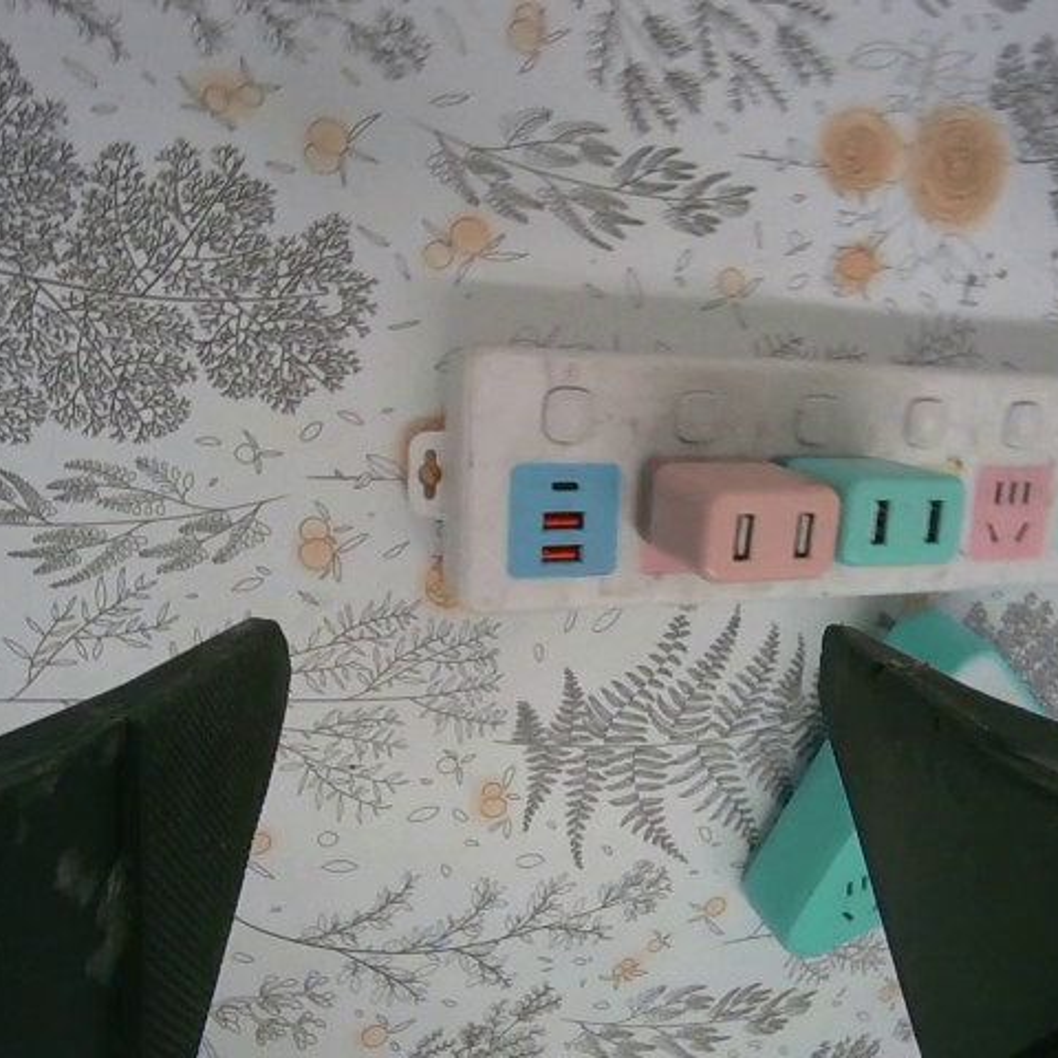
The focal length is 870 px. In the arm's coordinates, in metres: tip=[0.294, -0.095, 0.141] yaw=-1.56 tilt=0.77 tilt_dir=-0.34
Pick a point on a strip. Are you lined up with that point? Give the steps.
Strip: pixel (838, 422)
Spot straight below the gripper: (418, 528)
Gap right in the picture ~ 0.130 m
Gap up in the picture ~ 0.033 m
Picture right, in the arm's axes = (cos(yaw), sin(yaw)) = (cos(-1.56), sin(-1.56)) = (0.011, -1.000)
Picture up, in the arm's axes = (-sin(yaw), cos(yaw)) = (1.000, 0.011)
Move = gap right * picture right + gap up * picture up = 0.130 * (0.011, -1.000) + 0.033 * (1.000, 0.011) = (0.034, -0.130) m
Goal = tip + move = (0.294, -0.095) + (0.034, -0.130) = (0.328, -0.225) m
Length of the move = sqrt(0.034**2 + (-0.130)**2) = 0.134 m
Lined up (within 0.02 m)? 0.134 >= 0.02, so no
